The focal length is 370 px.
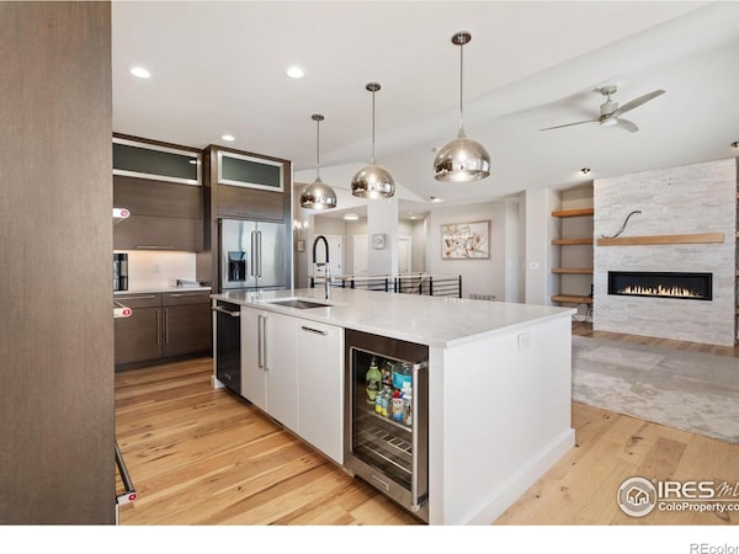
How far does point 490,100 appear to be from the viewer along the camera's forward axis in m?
3.70

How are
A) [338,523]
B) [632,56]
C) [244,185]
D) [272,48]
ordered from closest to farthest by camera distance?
[338,523]
[272,48]
[632,56]
[244,185]

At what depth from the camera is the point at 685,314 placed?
525 cm

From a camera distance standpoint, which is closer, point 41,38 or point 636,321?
point 41,38

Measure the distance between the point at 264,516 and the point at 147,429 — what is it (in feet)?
4.54

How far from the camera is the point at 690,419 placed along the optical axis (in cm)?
260

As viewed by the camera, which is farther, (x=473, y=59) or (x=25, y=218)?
(x=473, y=59)

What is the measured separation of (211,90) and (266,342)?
2114mm

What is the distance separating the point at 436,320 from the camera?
1.82 meters

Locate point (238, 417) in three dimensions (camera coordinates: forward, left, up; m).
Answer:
(2.74, 0.96, -1.03)

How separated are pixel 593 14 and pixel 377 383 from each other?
238cm

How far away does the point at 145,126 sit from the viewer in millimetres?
3828

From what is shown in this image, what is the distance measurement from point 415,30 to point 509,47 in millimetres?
655

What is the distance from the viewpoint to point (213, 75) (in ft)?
9.18

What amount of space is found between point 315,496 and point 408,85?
290 centimetres

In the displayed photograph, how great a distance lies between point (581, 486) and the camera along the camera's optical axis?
1860 mm

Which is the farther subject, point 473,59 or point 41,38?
point 473,59

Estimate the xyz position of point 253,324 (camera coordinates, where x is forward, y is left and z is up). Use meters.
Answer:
(2.72, 0.84, -0.35)

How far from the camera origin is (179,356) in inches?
168

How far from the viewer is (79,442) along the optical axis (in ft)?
2.68

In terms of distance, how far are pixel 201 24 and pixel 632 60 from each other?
11.0 feet

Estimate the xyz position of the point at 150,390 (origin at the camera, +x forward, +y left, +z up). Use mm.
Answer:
(3334, 1939, -1013)

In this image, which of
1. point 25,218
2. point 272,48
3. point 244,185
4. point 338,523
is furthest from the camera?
point 244,185
